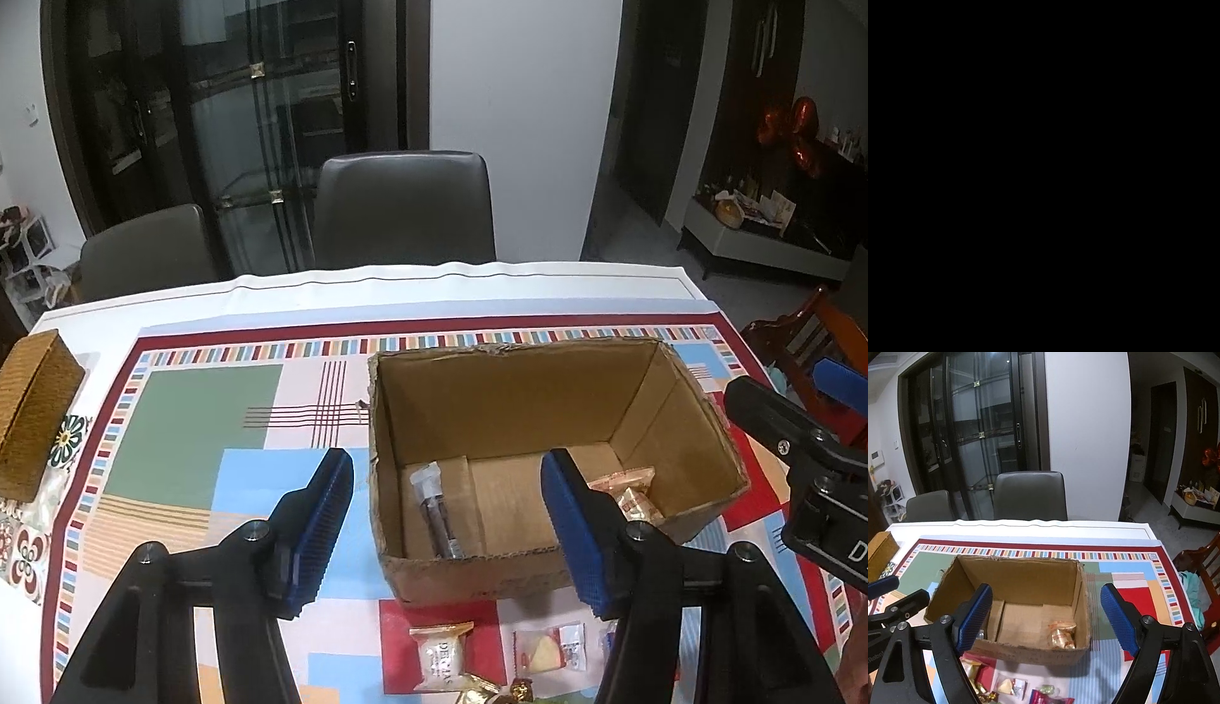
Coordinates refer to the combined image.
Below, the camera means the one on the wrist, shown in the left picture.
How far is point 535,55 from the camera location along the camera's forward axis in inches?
35.24

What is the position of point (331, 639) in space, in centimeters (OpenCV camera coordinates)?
(-8.5, 23.1, 24.3)

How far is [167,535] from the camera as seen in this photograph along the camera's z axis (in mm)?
292

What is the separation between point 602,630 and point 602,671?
3.9 cm

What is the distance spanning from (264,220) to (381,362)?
4.639ft

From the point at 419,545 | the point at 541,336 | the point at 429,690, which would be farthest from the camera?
the point at 541,336

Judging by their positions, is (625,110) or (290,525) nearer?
(290,525)

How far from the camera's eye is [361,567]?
291 mm

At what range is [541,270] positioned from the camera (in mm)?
607

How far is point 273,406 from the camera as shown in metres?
0.41

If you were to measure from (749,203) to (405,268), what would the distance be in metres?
2.29

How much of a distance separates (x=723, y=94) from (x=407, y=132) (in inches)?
76.71

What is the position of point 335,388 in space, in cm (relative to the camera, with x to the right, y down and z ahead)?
(-11.2, 4.2, 43.3)

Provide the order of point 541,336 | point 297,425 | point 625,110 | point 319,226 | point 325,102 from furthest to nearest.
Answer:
point 625,110, point 325,102, point 319,226, point 541,336, point 297,425

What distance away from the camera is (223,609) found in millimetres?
56

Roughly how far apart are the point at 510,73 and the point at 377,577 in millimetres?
1254

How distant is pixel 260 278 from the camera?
0.60 metres

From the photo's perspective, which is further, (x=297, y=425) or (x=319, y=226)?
(x=319, y=226)

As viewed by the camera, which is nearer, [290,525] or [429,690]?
[290,525]

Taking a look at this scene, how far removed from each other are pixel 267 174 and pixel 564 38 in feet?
3.71

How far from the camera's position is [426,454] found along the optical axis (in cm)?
34.7

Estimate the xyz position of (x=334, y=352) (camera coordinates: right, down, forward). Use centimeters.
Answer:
(-12.4, 0.1, 47.6)

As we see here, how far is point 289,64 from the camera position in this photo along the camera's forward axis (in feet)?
3.16
